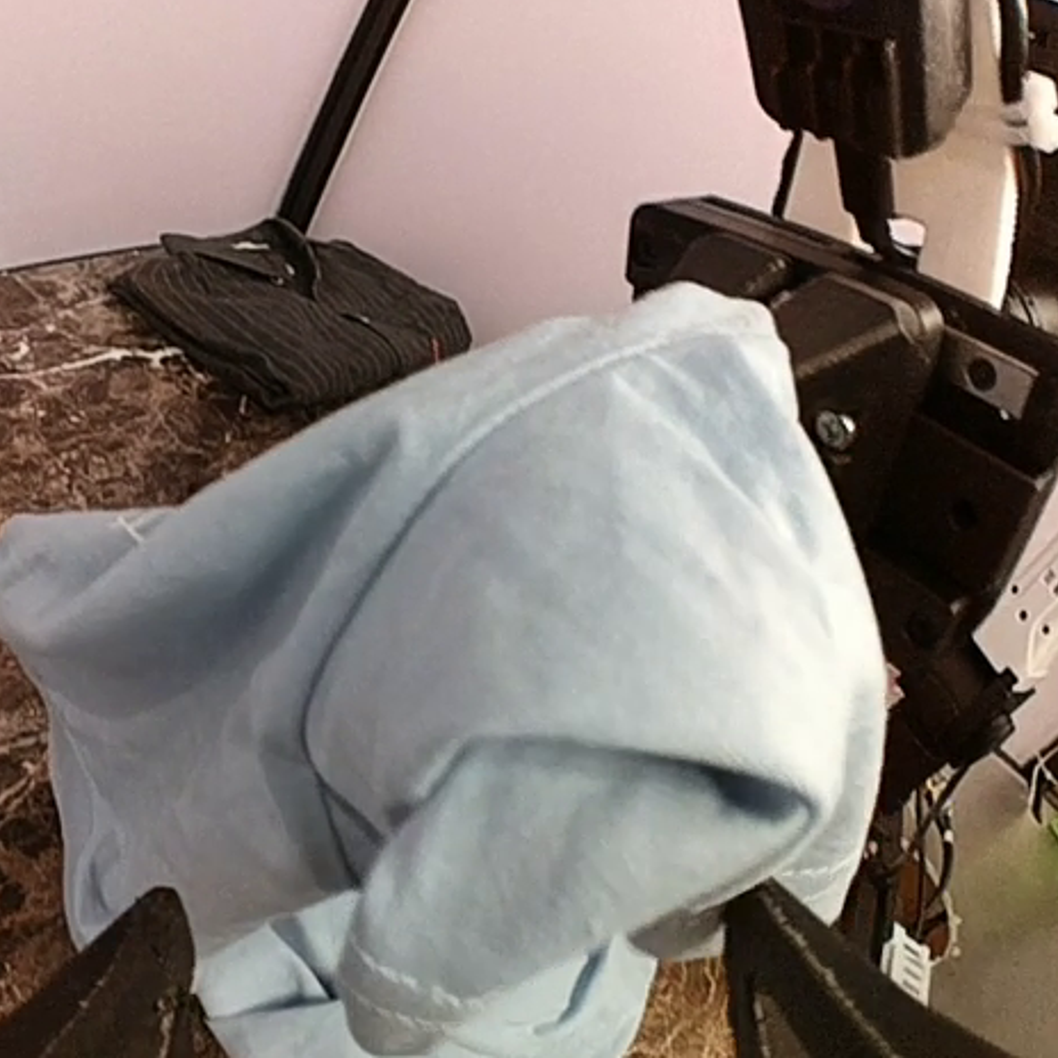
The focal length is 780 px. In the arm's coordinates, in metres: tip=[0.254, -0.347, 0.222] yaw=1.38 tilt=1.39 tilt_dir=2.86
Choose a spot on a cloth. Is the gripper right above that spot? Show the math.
Cloth: pixel (500, 676)
Going straight down, the gripper lands at: (462, 928)
Gap right in the picture ≈ -0.013 m, after correcting for the viewing angle (in raw pixels, the point is right of the landing spot)
Gap up in the picture ≈ 0.010 m
Picture right, in the arm's axes = (cos(yaw), sin(yaw)) = (cos(1.38), sin(1.38)) = (0.190, 0.982)
Picture up, in the arm's axes = (-sin(yaw), cos(yaw)) = (-0.982, 0.190)
Move = gap right * picture right + gap up * picture up = -0.013 * (0.190, 0.982) + 0.010 * (-0.982, 0.190) = (-0.012, -0.011) m
New position = tip + move = (0.254, -0.347) + (-0.012, -0.011) = (0.242, -0.358) m
Length of the move = sqrt((-0.012)^2 + (-0.011)^2) = 0.016 m
Lined up (within 0.02 m)? 0.016 < 0.02, so yes
